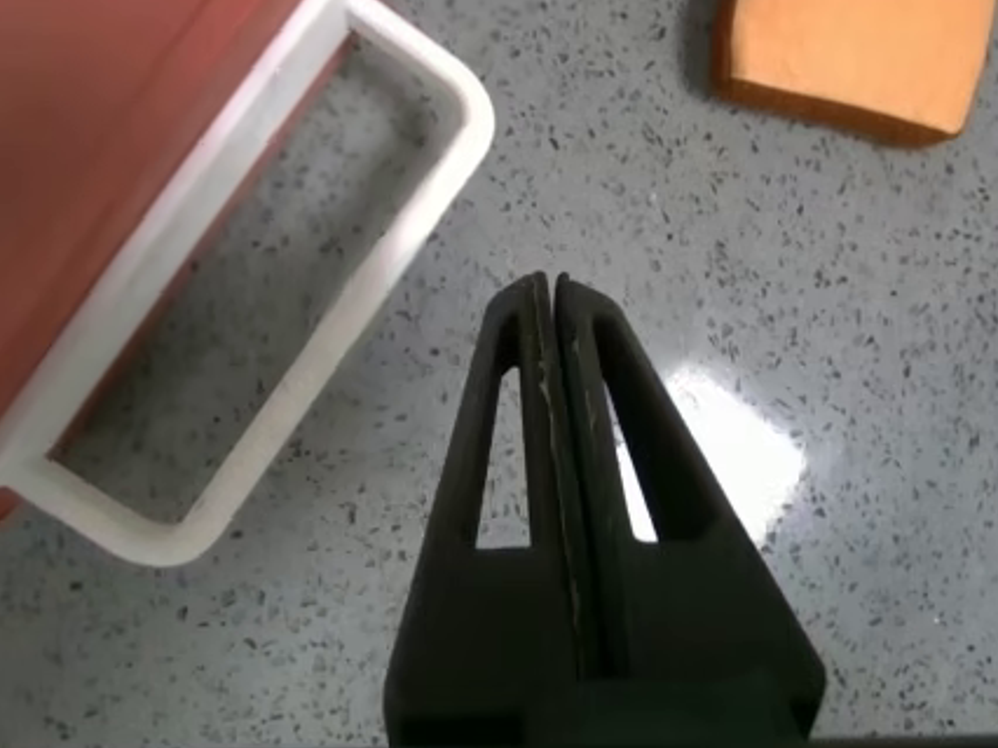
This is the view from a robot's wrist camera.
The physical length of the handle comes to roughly 14.7 cm.
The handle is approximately 5.5 cm in width.
